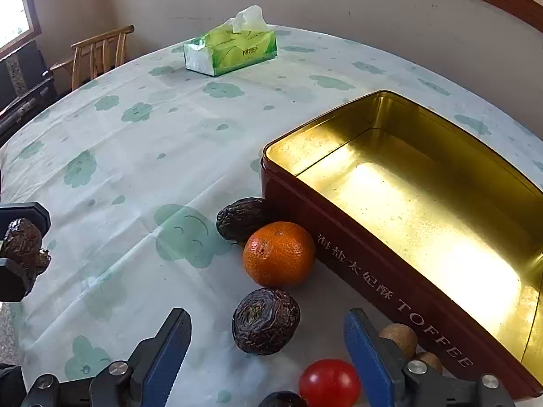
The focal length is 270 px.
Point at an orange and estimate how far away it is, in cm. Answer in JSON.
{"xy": [277, 257], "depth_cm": 14.3}
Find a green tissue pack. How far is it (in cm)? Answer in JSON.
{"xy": [242, 42], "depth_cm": 34.3}
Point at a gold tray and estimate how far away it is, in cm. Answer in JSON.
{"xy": [436, 195], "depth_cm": 21.0}
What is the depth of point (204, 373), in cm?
13.8
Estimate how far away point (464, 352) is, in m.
0.110
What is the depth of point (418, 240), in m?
0.185
